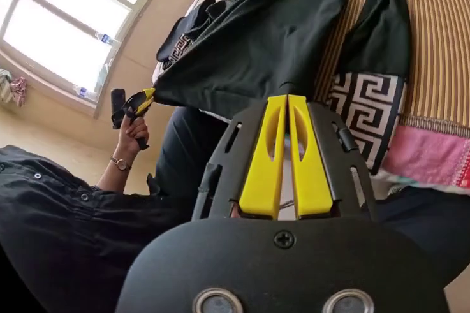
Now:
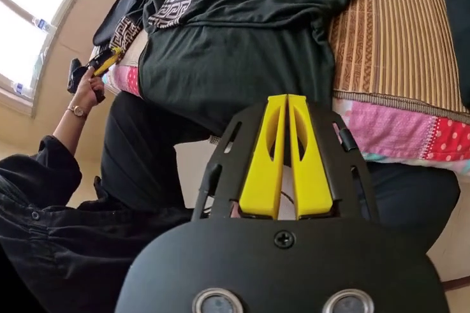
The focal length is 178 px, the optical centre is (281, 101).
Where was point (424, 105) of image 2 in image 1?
[459, 127]
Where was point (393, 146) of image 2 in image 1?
[424, 171]
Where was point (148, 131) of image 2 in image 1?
[203, 138]
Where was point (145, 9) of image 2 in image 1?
[203, 31]
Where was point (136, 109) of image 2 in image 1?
[193, 119]
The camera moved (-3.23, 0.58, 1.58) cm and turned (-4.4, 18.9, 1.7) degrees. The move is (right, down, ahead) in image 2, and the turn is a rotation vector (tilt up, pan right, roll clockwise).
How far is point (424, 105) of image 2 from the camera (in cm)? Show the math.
In image 1: (459, 127)
Lens distortion: too large to triangulate
Estimated depth ≈ 17.2 cm
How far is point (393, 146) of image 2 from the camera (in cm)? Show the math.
In image 1: (424, 171)
Lens distortion: too large to triangulate
Estimated depth ≈ 18.9 cm
